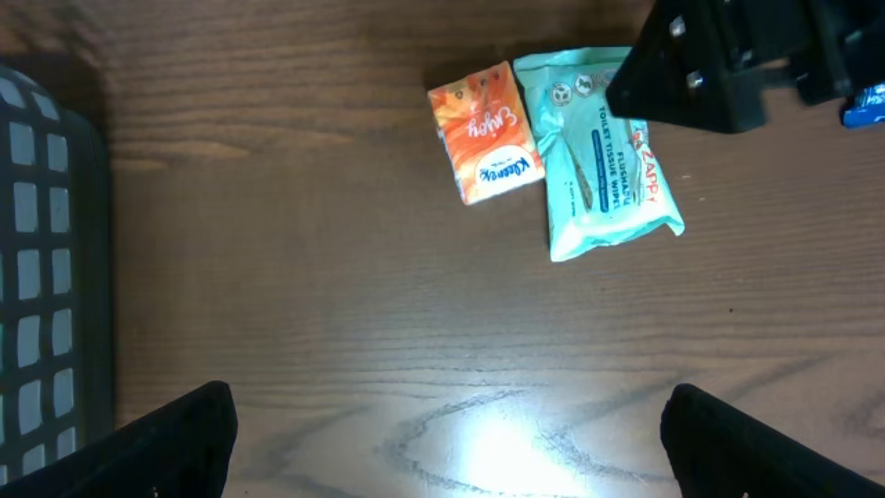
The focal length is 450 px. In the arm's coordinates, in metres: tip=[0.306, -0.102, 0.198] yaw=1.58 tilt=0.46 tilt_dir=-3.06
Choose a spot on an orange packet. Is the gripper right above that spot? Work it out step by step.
Orange packet: at (477, 104)
Going straight down, the gripper lands at: (456, 301)
Error right in the picture ≈ 0.013 m
Error up in the picture ≈ 0.122 m
Picture right, in the arm's axes = (cos(yaw), sin(yaw)) = (cos(1.58), sin(1.58)) = (-0.009, 1.000)
Picture up, in the arm's axes = (-sin(yaw), cos(yaw)) = (-1.000, -0.009)
Move = error right · picture right + error up · picture up = 0.013 · (-0.009, 1.000) + 0.122 · (-1.000, -0.009) = (-0.122, 0.012) m
New position = tip + move = (0.306, -0.102) + (-0.122, 0.012) = (0.184, -0.090) m
Distance to move = √((-0.122)² + 0.012²) = 0.123 m
Lined up (within 0.02 m)? 0.123 ≥ 0.02, so no
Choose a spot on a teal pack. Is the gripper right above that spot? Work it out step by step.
Teal pack: at (610, 198)
Going straight down, the gripper lands at: (456, 301)
Error right in the picture ≈ 0.089 m
Error up in the picture ≈ 0.064 m
Picture right, in the arm's axes = (cos(yaw), sin(yaw)) = (cos(1.58), sin(1.58)) = (-0.009, 1.000)
Picture up, in the arm's axes = (-sin(yaw), cos(yaw)) = (-1.000, -0.009)
Move = error right · picture right + error up · picture up = 0.089 · (-0.009, 1.000) + 0.064 · (-1.000, -0.009) = (-0.065, 0.088) m
New position = tip + move = (0.306, -0.102) + (-0.065, 0.088) = (0.241, -0.014) m
Distance to move = √((-0.065)² + 0.088²) = 0.109 m
Lined up (within 0.02 m)? 0.109 ≥ 0.02, so no
